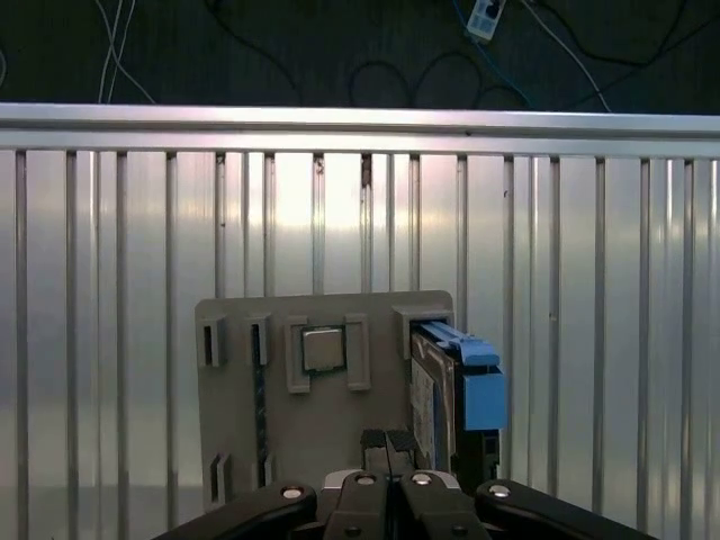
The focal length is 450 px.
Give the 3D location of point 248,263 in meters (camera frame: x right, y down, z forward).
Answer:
(-0.090, -0.010, 0.366)

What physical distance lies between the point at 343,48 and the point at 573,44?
642 millimetres

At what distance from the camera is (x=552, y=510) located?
9.8 cm

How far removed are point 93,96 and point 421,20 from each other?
0.906 metres

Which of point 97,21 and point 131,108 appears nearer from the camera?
point 131,108

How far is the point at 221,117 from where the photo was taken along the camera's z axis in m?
0.361

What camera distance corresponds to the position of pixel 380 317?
0.360 meters

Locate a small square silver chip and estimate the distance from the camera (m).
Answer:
[323,350], 0.350 m

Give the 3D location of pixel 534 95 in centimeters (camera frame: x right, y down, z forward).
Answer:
(49.0, -50.4, 122.9)

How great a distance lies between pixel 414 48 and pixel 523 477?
1.147 m

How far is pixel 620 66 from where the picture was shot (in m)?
1.243

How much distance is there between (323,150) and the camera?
1.205 ft

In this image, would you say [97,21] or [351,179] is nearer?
[351,179]

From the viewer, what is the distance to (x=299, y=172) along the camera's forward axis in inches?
14.43

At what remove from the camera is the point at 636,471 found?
1.240 ft

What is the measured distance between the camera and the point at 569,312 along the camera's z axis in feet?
1.234

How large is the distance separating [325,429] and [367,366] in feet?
0.207
